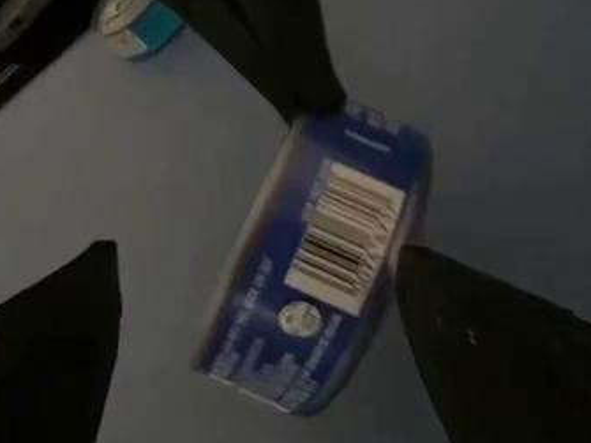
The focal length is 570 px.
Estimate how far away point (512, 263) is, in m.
0.185
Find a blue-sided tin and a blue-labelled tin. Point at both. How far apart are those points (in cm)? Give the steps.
Blue-sided tin: at (336, 210), depth ≈ 12.5 cm
Blue-labelled tin: at (136, 20), depth ≈ 40.5 cm
Difference across the image ≈ 14.5 cm
Depth difference = 40.5 - 12.5 = 28.0 cm
Distance = √(difference across the image² + depth difference²) = √(14.5² + 28.0²) = 31.5 cm
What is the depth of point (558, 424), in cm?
6.6
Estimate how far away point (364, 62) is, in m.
0.277
